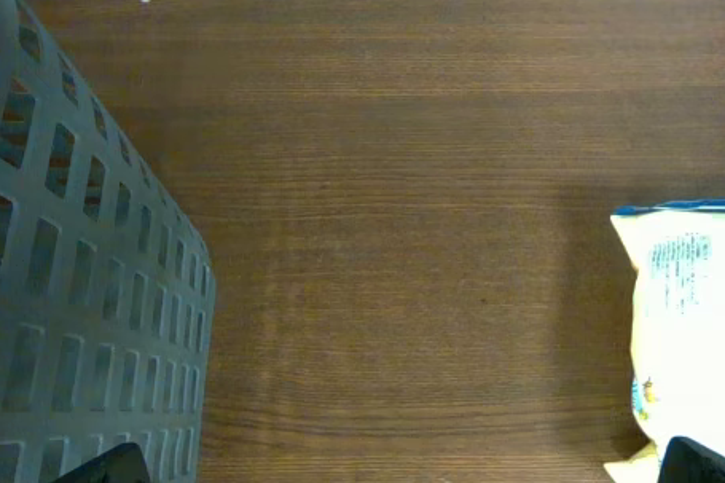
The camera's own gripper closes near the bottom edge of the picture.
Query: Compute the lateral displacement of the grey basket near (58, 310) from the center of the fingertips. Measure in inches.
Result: left 4.7 inches
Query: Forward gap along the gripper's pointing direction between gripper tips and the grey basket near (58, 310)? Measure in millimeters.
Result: 82 millimeters
